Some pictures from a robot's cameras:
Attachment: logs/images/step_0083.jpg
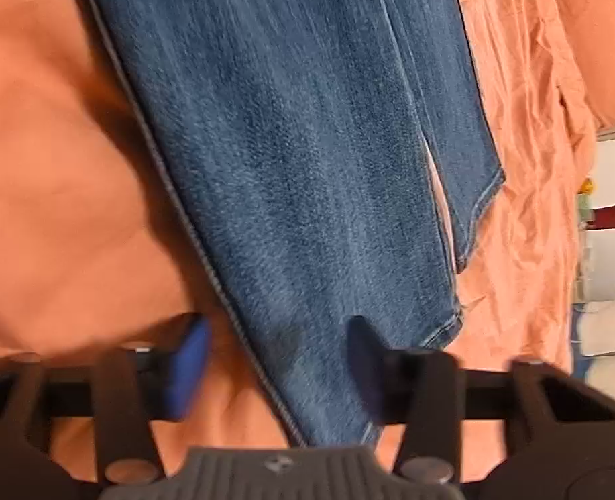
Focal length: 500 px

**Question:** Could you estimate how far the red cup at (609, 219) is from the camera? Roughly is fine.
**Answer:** The depth is 1.52 m.

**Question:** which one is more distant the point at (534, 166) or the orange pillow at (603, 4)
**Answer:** The orange pillow at (603, 4), by depth.

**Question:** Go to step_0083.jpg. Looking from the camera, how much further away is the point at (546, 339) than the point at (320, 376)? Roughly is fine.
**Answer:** 0.29 m farther.

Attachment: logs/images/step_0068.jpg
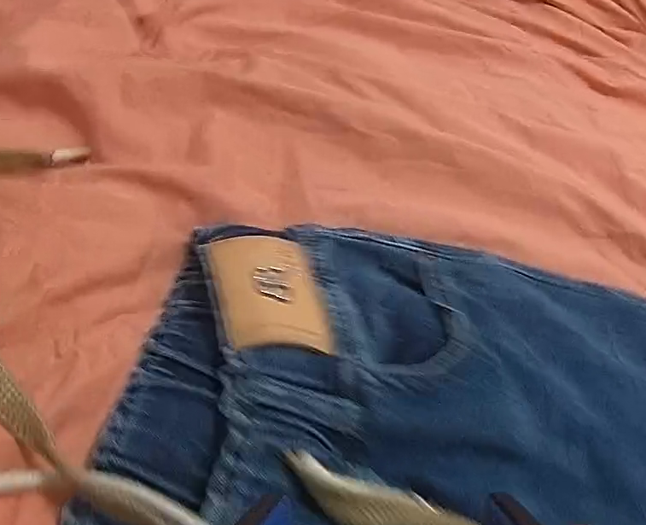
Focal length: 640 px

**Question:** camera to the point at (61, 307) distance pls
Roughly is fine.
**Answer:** I'd estimate 0.25 m.

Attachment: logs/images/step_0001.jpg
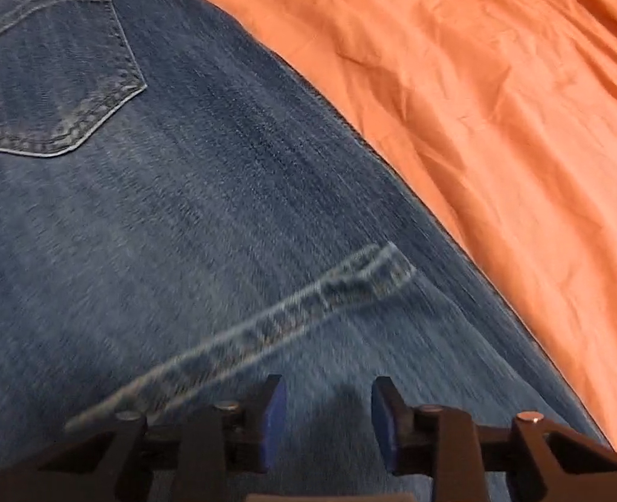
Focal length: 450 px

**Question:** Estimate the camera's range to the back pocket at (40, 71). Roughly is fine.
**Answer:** That's 0.21 m.

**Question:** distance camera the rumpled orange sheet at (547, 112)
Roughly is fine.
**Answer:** Approximately 0.30 m.

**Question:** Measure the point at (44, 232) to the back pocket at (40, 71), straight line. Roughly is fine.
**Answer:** That's roughly 0.12 m.

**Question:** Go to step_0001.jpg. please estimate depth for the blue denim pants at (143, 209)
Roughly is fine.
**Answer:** Estimated at 0.18 m.

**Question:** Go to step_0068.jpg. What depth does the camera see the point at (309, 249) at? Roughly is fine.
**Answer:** I'd estimate 0.32 m.

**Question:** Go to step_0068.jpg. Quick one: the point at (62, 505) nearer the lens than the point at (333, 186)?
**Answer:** yes

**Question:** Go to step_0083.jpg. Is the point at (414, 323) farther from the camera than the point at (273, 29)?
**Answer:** yes

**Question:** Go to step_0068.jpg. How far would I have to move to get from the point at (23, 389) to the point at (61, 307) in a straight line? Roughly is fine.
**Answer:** It comes to 0.05 m.

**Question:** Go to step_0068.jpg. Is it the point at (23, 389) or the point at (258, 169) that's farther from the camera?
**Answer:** the point at (258, 169)

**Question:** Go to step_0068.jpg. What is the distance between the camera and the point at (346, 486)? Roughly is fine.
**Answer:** Roughly 0.21 m from the viewpoint.

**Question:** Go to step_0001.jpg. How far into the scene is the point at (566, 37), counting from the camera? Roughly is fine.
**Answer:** I'd estimate 0.40 m.

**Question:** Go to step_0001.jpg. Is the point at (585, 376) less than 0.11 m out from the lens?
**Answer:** no

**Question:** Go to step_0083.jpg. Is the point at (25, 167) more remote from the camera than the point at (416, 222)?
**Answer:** no

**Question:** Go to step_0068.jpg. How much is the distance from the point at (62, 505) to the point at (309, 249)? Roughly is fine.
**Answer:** Just about 0.17 m.

